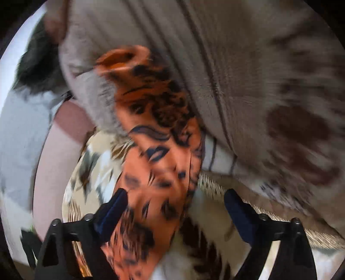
If you measured straight from the spot at pixel (178,230) to the spot at pixel (185,258) with a ruler, what would you get? ~3.9 centimeters
Between the spot at pixel (178,230) and the spot at pixel (122,153), how much farther out is the latter? ~9.7 centimeters
The spot at pixel (185,258) and the spot at pixel (70,82): which of them is farther from the lens? the spot at pixel (70,82)
